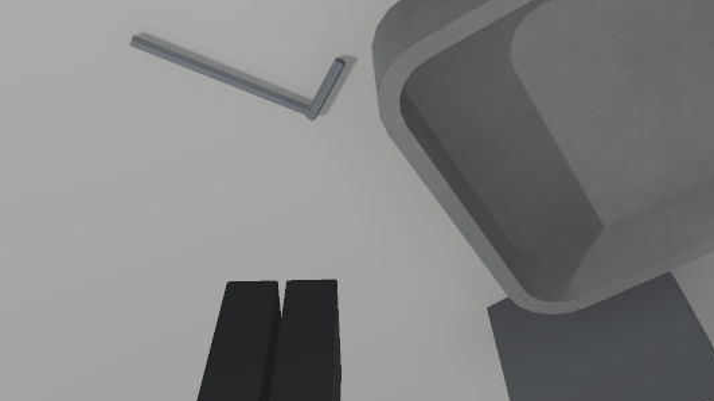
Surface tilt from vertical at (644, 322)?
0°.
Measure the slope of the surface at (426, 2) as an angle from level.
90°.
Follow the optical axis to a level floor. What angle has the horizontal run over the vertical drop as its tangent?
39°.
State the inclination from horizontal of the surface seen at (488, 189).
0°.
